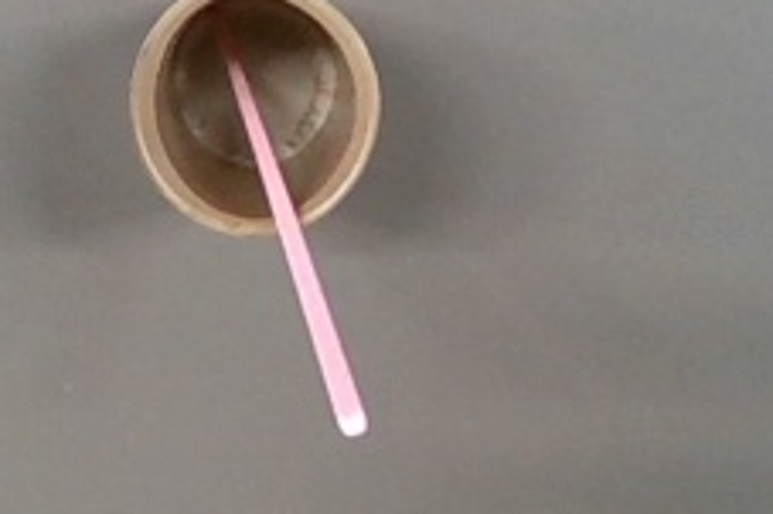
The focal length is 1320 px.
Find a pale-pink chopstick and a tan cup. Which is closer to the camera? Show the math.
Pale-pink chopstick: pixel (338, 382), depth: about 35.9 cm
Tan cup: pixel (308, 66), depth: about 52.9 cm
Depths: 35.9 < 52.9
Closer to the camera: pale-pink chopstick
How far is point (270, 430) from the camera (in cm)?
56.6
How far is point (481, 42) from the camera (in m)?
0.539
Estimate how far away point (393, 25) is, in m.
0.538
